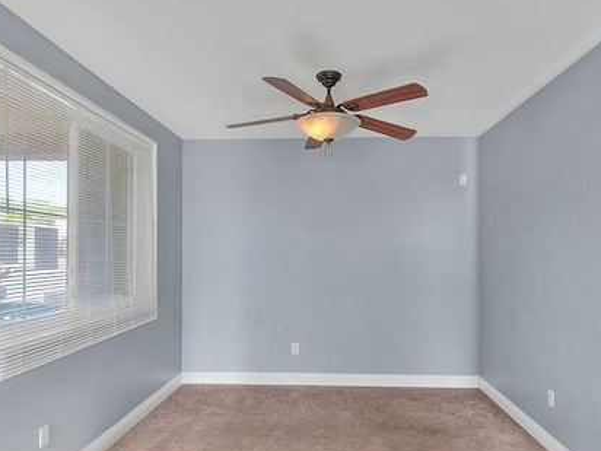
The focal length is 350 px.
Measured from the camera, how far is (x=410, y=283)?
3.38 m

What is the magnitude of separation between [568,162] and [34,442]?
3.42 meters

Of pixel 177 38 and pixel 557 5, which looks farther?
pixel 177 38

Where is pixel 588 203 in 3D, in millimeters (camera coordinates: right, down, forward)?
(1680, -128, 1788)

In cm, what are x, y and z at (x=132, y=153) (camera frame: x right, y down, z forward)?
(-129, -55, 314)

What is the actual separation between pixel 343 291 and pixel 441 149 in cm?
175

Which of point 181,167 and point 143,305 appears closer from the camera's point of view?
point 143,305

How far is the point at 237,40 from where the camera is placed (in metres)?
2.07

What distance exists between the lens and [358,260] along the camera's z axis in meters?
3.51

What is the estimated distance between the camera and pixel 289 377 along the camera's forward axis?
11.6ft

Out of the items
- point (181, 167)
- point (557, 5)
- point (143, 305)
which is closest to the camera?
point (557, 5)

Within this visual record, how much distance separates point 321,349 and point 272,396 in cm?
63

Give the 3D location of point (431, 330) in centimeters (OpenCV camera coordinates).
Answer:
(134, 107, 331)

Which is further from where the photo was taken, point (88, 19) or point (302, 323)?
point (302, 323)

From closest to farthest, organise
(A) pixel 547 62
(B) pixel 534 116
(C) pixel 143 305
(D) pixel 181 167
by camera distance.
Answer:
(A) pixel 547 62, (B) pixel 534 116, (C) pixel 143 305, (D) pixel 181 167

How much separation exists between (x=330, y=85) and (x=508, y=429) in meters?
2.76

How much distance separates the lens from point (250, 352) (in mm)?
3652

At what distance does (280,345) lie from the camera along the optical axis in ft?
11.8

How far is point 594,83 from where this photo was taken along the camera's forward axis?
1.78 meters

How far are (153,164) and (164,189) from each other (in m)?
0.27

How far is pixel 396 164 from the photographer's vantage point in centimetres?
350

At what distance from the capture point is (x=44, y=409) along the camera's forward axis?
210 centimetres

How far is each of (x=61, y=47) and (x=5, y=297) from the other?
142cm
